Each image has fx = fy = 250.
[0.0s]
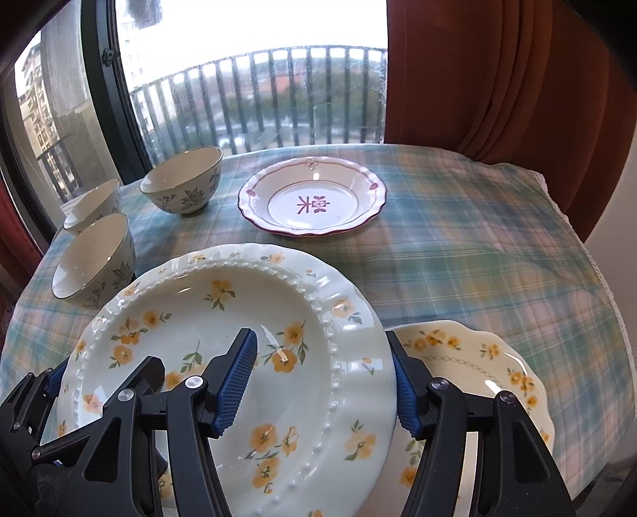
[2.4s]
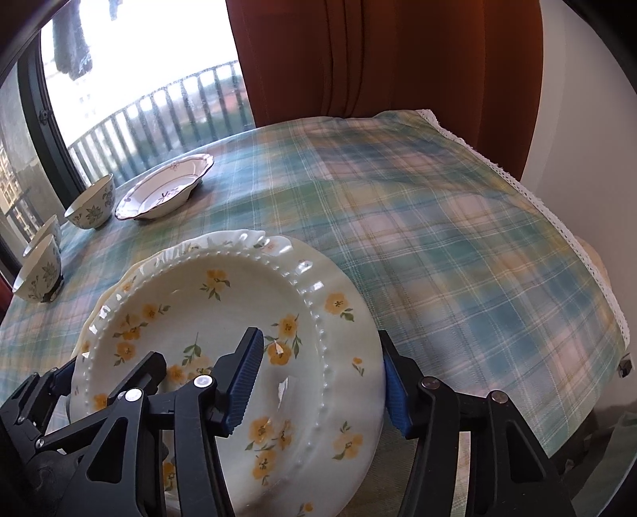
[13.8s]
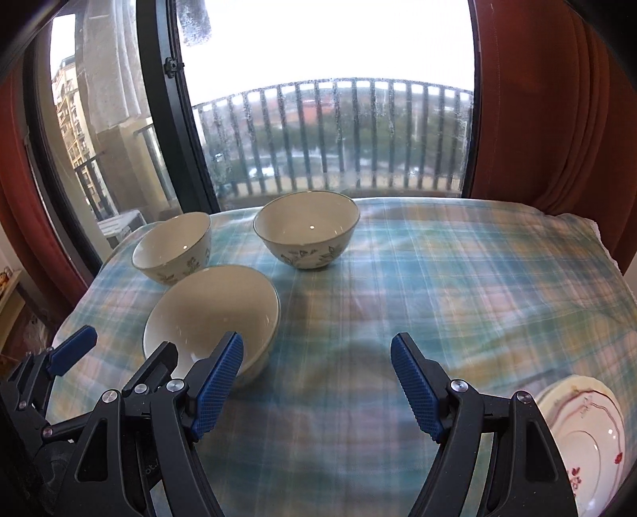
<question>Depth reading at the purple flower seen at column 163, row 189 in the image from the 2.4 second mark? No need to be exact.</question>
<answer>Measured from the camera, the purple flower seen at column 163, row 189 in the image from the 2.4 second mark is 337 mm away.</answer>
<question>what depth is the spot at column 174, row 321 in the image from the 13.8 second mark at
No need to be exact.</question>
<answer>Measured from the camera, the spot at column 174, row 321 in the image from the 13.8 second mark is 203 mm away.</answer>
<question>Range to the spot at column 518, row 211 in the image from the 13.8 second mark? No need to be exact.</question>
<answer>Measured from the camera, the spot at column 518, row 211 in the image from the 13.8 second mark is 356 mm away.</answer>
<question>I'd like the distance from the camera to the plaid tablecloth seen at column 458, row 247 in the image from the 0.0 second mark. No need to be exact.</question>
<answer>The estimated depth of the plaid tablecloth seen at column 458, row 247 in the image from the 0.0 second mark from the camera is 252 mm.</answer>
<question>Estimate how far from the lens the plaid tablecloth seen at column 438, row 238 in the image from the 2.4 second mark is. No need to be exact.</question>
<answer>From where the picture was taken, the plaid tablecloth seen at column 438, row 238 in the image from the 2.4 second mark is about 205 mm away.</answer>
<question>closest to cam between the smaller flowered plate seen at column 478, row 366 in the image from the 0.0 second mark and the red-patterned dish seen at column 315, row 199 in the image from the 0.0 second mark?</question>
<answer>Of the smaller flowered plate seen at column 478, row 366 in the image from the 0.0 second mark and the red-patterned dish seen at column 315, row 199 in the image from the 0.0 second mark, nearest the camera position is the smaller flowered plate.</answer>
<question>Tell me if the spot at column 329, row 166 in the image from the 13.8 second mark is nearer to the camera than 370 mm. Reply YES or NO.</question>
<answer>NO</answer>
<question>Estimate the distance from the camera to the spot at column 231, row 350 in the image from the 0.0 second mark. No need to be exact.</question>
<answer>From the lens, the spot at column 231, row 350 in the image from the 0.0 second mark is about 96 mm away.</answer>
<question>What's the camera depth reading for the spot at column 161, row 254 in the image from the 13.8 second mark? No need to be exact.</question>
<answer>The spot at column 161, row 254 in the image from the 13.8 second mark lies at roughly 312 mm from the camera.</answer>
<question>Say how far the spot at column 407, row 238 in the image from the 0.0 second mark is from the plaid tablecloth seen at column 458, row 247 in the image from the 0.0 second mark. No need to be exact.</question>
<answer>The distance from the spot at column 407, row 238 in the image from the 0.0 second mark to the plaid tablecloth seen at column 458, row 247 in the image from the 0.0 second mark is 65 mm.</answer>
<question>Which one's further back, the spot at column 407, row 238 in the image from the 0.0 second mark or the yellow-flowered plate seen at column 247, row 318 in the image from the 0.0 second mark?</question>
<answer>In terms of distance to the camera, between the spot at column 407, row 238 in the image from the 0.0 second mark and the yellow-flowered plate seen at column 247, row 318 in the image from the 0.0 second mark the larger belongs to the spot at column 407, row 238 in the image from the 0.0 second mark.</answer>
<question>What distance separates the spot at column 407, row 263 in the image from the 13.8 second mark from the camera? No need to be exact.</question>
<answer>The spot at column 407, row 263 in the image from the 13.8 second mark appears at a camera distance of 304 mm.</answer>
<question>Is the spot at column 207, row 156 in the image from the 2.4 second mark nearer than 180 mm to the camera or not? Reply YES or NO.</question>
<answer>NO</answer>
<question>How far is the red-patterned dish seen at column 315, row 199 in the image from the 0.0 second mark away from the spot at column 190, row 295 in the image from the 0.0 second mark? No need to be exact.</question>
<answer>The red-patterned dish seen at column 315, row 199 in the image from the 0.0 second mark and the spot at column 190, row 295 in the image from the 0.0 second mark are 206 mm apart.</answer>
